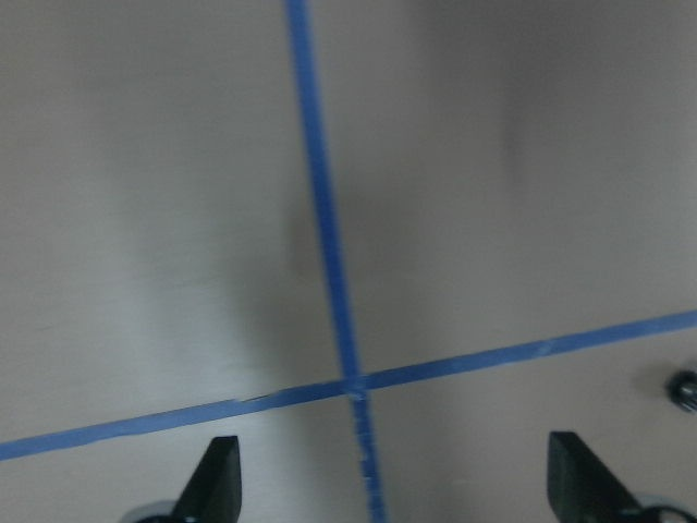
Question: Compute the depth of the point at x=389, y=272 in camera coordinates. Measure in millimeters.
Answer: 261 millimetres

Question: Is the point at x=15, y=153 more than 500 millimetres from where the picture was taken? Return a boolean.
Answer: False

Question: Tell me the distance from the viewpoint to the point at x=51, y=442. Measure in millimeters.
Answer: 271 millimetres

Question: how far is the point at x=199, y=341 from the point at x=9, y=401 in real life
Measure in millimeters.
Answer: 106 millimetres

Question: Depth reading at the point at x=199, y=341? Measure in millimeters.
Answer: 263 millimetres

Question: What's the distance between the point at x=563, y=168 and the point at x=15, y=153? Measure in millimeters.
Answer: 265 millimetres

